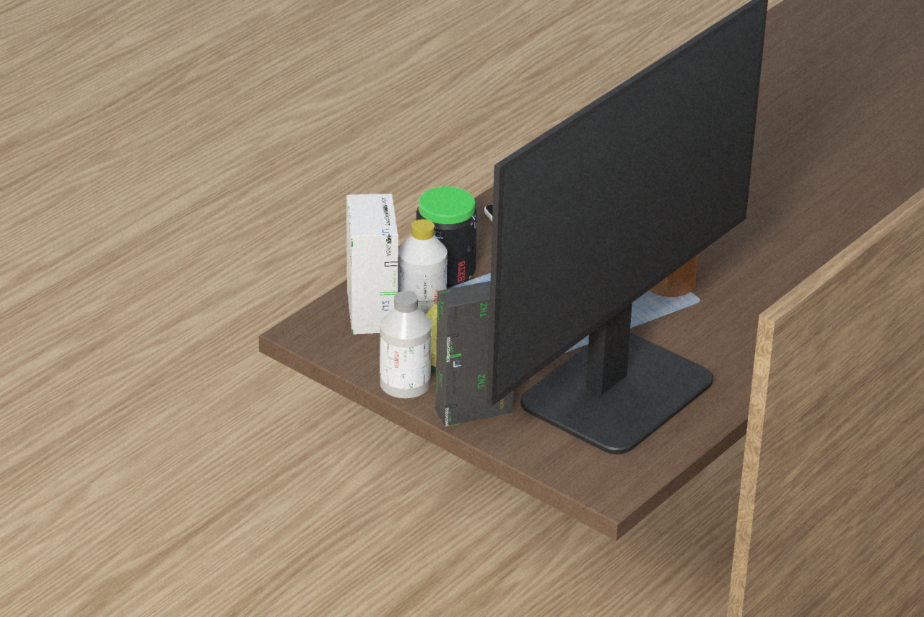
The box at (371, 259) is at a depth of 10.6 ft.
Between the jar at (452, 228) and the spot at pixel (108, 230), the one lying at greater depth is the spot at pixel (108, 230).
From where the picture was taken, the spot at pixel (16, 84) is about 17.3 ft away.
